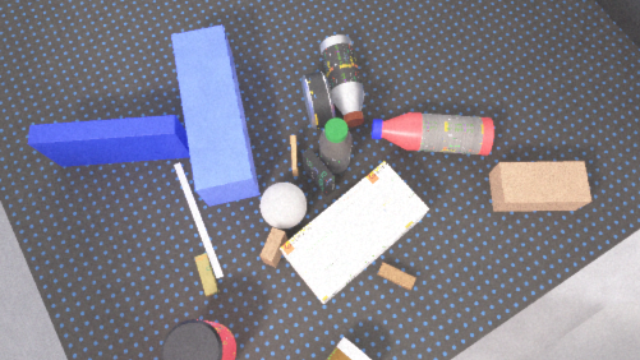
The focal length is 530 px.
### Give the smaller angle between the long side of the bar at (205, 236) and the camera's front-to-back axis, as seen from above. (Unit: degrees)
22

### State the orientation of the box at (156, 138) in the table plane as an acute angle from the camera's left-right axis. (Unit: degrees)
4

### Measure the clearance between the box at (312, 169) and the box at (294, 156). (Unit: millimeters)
9

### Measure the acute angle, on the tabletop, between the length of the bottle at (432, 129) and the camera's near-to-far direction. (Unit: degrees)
84

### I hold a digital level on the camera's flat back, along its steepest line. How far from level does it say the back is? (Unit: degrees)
17

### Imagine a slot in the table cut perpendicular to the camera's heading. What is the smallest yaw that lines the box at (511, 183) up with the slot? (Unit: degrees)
1

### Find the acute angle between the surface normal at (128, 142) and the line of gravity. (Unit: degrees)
89

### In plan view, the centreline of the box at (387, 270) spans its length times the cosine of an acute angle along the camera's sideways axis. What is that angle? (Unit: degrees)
26

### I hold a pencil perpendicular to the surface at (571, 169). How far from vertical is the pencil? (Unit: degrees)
1

